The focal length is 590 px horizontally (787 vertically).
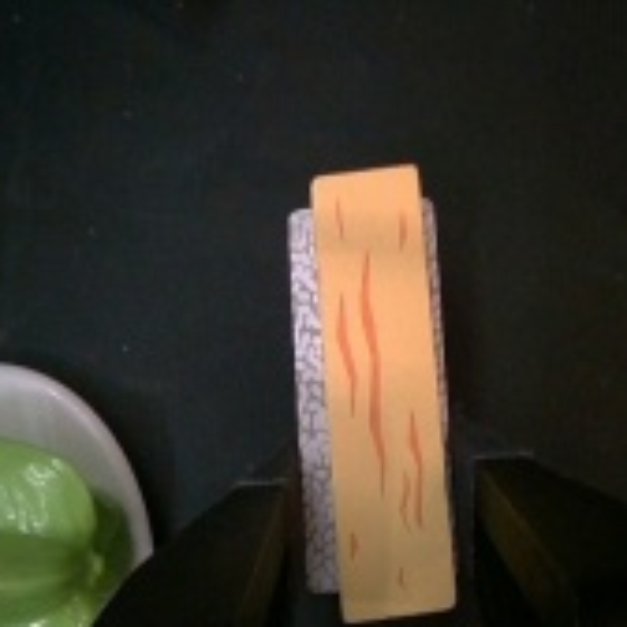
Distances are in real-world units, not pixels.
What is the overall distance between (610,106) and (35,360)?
7.44 inches

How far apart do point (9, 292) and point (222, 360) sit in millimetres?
68

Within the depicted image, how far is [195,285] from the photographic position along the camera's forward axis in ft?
0.608

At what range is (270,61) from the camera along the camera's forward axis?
0.189m

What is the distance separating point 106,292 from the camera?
0.615ft

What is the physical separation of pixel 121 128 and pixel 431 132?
97 mm

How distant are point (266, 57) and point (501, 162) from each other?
78mm

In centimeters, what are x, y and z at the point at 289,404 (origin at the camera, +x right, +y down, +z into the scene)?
(-0.7, 2.1, 18.0)

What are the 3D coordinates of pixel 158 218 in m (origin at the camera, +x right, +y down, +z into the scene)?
(-0.048, -0.022, 0.188)

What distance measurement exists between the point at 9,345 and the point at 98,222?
0.040m

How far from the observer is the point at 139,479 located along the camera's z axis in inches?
7.15

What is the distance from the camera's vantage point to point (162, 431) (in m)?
0.183

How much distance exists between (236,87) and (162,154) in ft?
0.092

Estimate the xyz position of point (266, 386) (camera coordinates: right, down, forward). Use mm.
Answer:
(-14, 17, 181)

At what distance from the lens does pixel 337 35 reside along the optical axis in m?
0.188

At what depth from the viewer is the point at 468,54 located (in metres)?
0.184

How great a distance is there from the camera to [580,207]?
0.583 feet

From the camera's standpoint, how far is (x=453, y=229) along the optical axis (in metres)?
0.180
